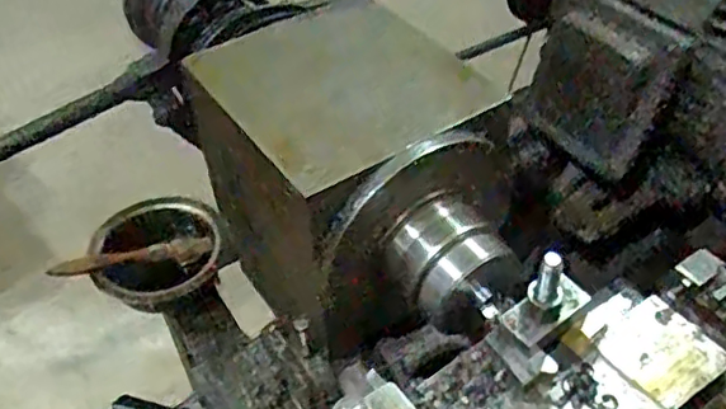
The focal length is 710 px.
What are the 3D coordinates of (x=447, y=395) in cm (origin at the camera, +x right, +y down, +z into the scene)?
(4.9, 11.0, 40.7)

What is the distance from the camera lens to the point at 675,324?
480 millimetres

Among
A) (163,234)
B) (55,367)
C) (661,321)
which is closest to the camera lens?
(661,321)

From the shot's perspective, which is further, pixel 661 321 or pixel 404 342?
pixel 404 342

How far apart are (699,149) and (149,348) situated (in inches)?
48.12

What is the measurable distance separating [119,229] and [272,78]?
0.24m

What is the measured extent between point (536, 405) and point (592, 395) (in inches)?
1.31

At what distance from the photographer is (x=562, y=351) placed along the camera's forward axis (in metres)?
0.42

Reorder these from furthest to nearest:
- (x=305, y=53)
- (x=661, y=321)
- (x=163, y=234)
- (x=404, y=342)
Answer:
1. (x=163, y=234)
2. (x=305, y=53)
3. (x=404, y=342)
4. (x=661, y=321)

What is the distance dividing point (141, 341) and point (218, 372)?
92.1 centimetres

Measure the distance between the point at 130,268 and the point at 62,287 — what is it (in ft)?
3.54

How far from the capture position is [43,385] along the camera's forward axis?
145.5cm

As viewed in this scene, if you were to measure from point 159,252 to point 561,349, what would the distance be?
1.393 feet

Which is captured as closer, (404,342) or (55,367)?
(404,342)

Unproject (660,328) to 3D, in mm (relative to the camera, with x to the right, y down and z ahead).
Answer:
(202, 84, 480)

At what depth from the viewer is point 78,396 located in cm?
143.1

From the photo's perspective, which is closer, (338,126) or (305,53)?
(305,53)

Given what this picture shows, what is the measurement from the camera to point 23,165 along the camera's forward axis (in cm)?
176.0

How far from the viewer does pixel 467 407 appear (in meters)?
0.40

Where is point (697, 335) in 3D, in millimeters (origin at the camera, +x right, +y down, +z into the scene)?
(224, 88, 473)

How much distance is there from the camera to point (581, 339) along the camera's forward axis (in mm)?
415

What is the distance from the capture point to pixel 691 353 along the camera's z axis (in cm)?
46.6

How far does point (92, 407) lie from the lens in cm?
141.0
